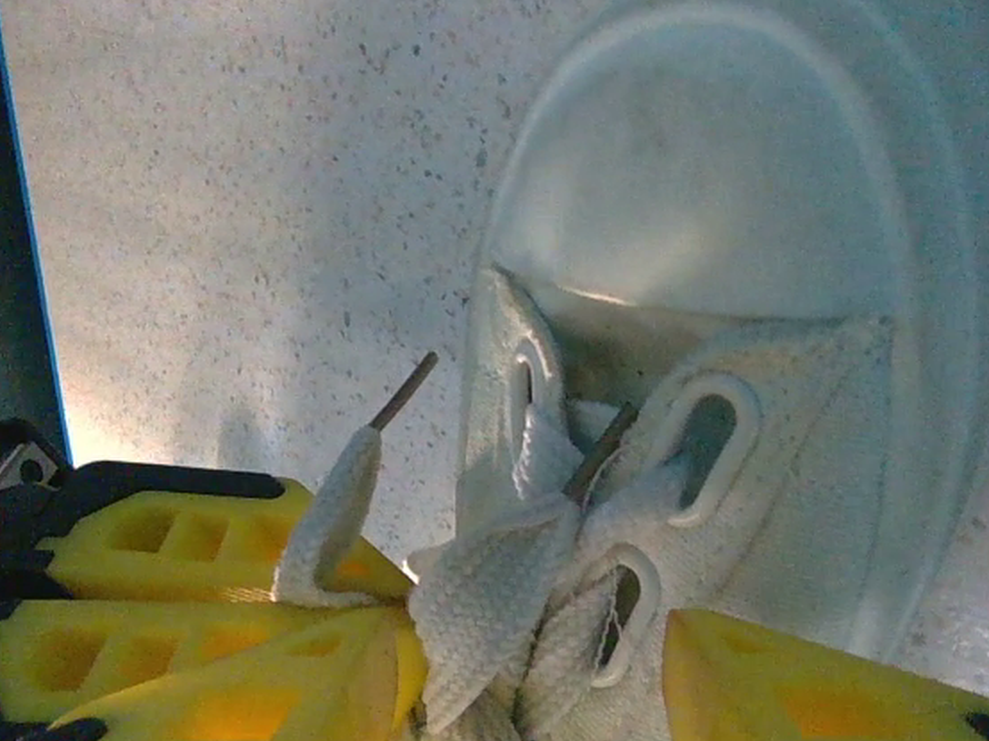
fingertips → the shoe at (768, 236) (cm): 6.2
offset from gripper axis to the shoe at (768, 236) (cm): 3.0 to the right; 5.0 up
